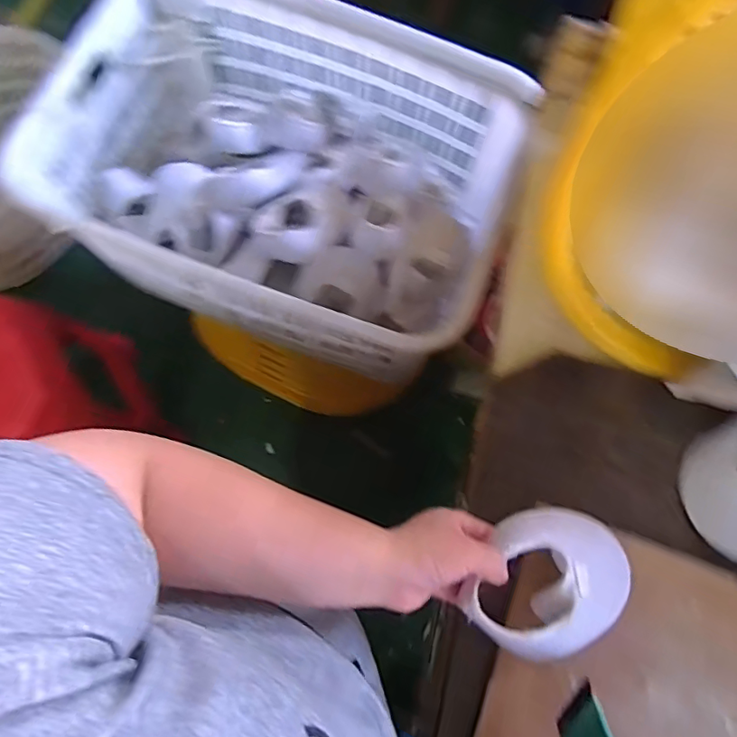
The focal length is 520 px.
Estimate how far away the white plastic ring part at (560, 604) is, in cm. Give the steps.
Edges: (588, 515), (512, 654)
True span ≈ 13.8 cm
Span in the image = √((588 - 512)² + (654 - 515)²) = 158 px
Depth = focal length · true span / span in the image = 520 · 13.8 / 158 = 45.4 cm
